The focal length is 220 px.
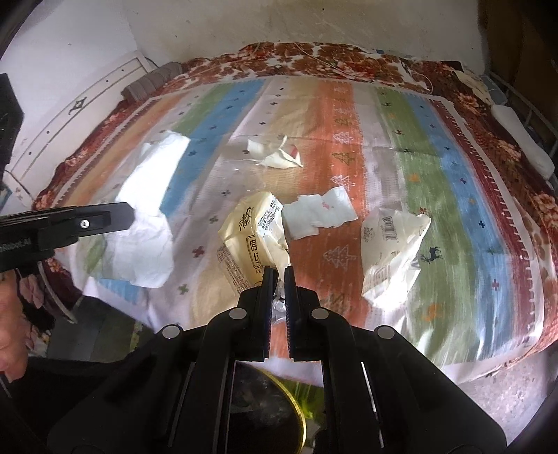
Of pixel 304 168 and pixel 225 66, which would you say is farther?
pixel 225 66

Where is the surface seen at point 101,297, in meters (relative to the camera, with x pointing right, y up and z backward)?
(-0.339, -0.148, -0.290)

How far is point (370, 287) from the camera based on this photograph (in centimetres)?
20.2

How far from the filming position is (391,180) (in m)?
0.339

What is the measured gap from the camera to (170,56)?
3.177ft

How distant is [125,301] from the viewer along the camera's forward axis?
0.876 ft

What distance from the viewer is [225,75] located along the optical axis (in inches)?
31.60

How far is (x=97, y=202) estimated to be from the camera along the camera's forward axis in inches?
15.89

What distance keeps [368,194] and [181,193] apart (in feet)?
1.093

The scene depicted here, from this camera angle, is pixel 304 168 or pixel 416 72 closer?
pixel 304 168

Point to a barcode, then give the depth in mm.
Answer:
[388, 228], 237 mm

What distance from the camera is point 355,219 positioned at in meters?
0.297

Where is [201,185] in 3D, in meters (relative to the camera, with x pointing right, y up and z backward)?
(-0.142, 0.067, -0.382)

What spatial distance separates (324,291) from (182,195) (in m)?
0.298

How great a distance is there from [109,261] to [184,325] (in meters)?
0.172

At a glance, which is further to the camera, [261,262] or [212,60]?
[212,60]

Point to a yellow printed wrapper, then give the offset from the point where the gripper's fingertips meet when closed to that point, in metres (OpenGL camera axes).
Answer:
(253, 241), offset (-0.015, 0.024, 0.002)

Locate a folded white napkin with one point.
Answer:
(321, 217)

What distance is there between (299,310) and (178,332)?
49mm

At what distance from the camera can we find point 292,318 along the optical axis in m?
0.078

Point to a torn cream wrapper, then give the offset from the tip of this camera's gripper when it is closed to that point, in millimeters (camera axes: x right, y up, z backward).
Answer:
(279,155), offset (3, 145, -218)

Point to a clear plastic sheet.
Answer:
[241, 164]
